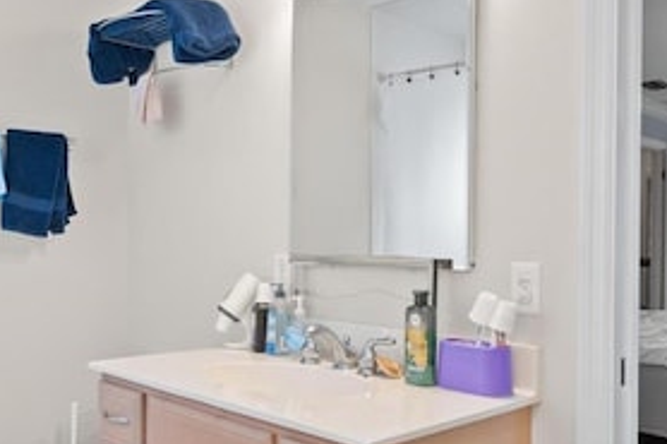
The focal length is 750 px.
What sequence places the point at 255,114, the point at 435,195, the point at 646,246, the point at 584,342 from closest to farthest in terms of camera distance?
the point at 584,342
the point at 435,195
the point at 255,114
the point at 646,246

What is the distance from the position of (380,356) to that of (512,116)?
68 cm

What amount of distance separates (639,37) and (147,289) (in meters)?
1.93

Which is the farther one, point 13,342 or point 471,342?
point 13,342

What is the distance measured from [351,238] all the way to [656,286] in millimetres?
5564

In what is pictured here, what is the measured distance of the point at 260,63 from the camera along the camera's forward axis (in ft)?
7.83

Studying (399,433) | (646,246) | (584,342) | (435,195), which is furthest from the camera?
(646,246)

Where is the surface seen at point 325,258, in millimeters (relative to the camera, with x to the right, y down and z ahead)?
(-28, 106, 2175)

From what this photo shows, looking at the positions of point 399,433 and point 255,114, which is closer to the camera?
point 399,433

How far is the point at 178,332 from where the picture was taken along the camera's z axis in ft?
8.82

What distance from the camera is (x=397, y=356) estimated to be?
1.94 meters

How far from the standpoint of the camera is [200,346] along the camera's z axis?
2.57 metres

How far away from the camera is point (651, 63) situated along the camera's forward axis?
16.6 feet

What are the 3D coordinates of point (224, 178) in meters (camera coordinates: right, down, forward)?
(-0.37, -0.14, 2.52)

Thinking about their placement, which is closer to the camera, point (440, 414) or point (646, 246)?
point (440, 414)

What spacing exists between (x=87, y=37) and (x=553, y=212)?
1.97 metres

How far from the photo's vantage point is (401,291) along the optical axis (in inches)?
77.9

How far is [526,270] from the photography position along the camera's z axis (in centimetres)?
170

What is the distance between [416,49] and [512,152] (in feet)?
1.36

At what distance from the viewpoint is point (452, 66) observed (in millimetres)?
1872

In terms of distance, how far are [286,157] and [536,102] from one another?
85cm

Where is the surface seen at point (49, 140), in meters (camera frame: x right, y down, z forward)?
(-1.02, -0.29, 2.64)

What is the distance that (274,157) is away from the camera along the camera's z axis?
7.70 feet
